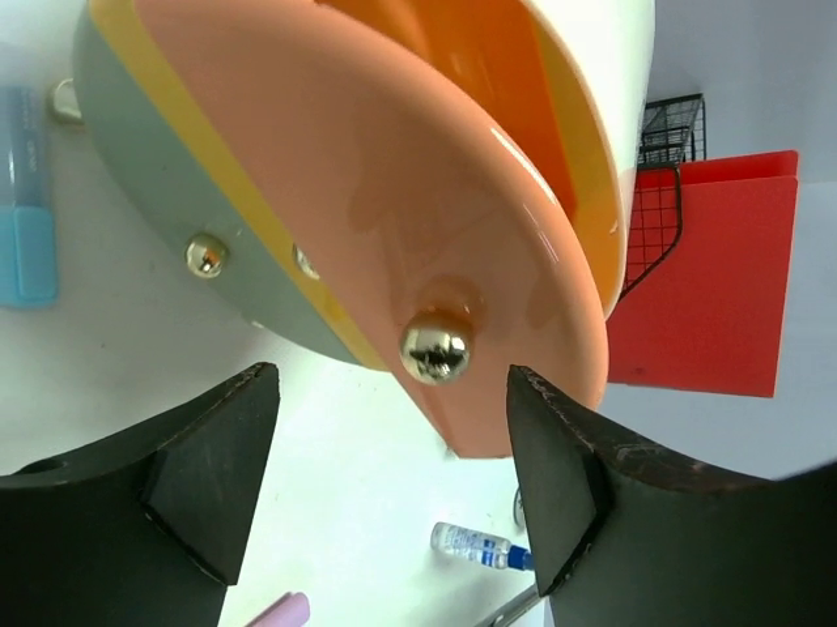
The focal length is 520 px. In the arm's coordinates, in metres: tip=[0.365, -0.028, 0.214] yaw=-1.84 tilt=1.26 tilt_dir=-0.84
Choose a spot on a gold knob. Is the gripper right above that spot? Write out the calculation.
Gold knob: pixel (433, 349)
Spot straight below the gripper: (54, 360)
Offset right in the picture ≈ 0.008 m
Offset up in the picture ≈ 0.007 m
Picture right, in the arm's axes = (cos(yaw), sin(yaw)) = (cos(-1.84), sin(-1.84)) = (-0.266, -0.964)
Picture up, in the arm's axes = (-sin(yaw), cos(yaw)) = (0.964, -0.266)
Move = offset right · picture right + offset up · picture up = 0.008 · (-0.266, -0.964) + 0.007 · (0.964, -0.266) = (0.005, -0.010) m
Goal = tip + move = (0.365, -0.028) + (0.005, -0.010) = (0.370, -0.038) m
Distance to move = √(0.005² + (-0.010)²) = 0.011 m
Lined up (within 0.02 m)? 0.011 < 0.02, so yes
